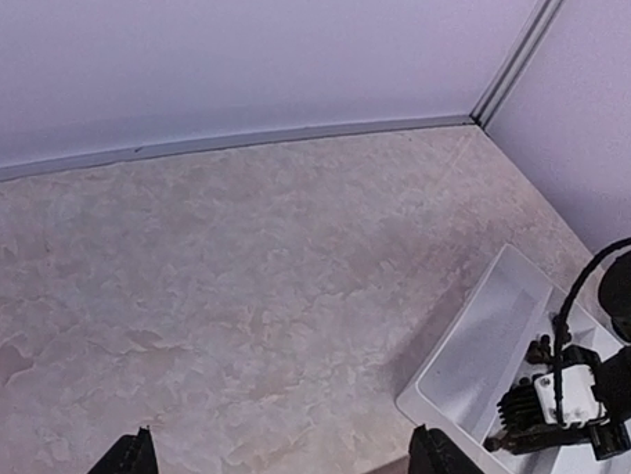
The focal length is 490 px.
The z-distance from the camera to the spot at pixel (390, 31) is 59.8 cm.
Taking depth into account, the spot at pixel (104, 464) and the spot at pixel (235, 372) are 31.1 cm apart.
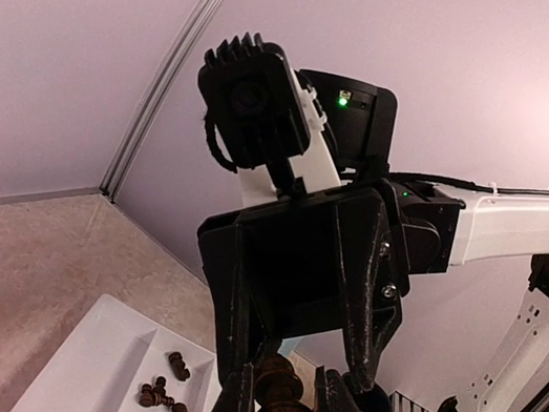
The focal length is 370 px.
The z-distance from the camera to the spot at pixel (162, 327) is 42.5 cm.
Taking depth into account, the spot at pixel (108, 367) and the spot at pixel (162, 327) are 8.7 cm apart.
